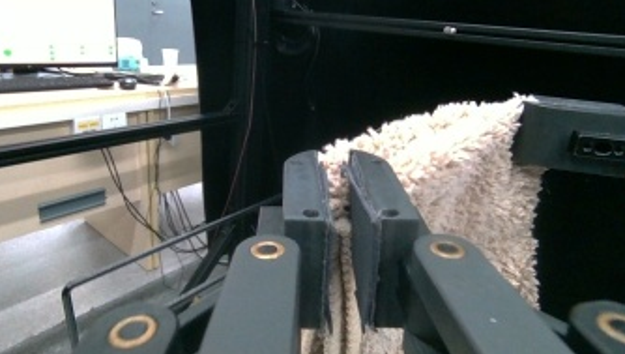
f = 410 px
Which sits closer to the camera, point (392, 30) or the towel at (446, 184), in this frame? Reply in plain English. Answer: The nearer to the camera, of point (392, 30) and the towel at (446, 184), is the towel at (446, 184).
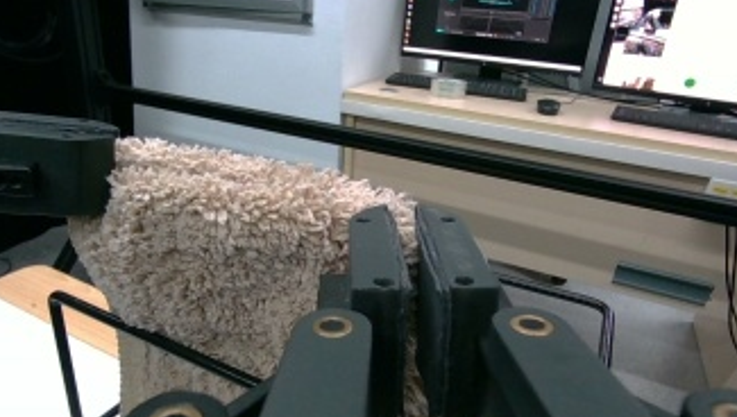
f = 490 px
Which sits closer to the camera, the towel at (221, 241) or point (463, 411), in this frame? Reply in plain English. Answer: The nearer to the camera, of the towel at (221, 241) and point (463, 411), is point (463, 411).
